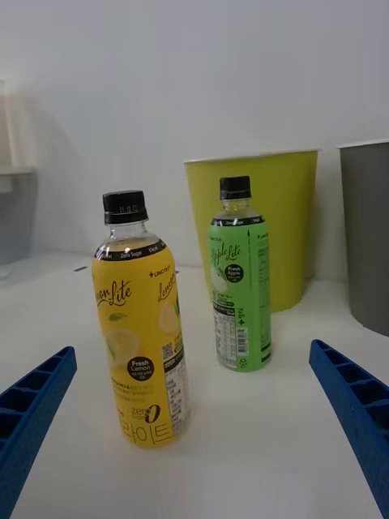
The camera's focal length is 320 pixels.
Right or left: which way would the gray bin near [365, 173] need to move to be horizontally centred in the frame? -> Left
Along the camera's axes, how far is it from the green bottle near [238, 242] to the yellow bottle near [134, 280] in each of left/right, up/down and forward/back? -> 83 mm left, 31 mm down, 85 mm back
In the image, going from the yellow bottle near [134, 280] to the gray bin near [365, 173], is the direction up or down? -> Up
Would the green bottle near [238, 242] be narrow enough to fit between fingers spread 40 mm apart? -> No
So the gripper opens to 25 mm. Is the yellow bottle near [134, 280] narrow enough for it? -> No
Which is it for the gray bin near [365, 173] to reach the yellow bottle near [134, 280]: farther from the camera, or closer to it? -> Closer
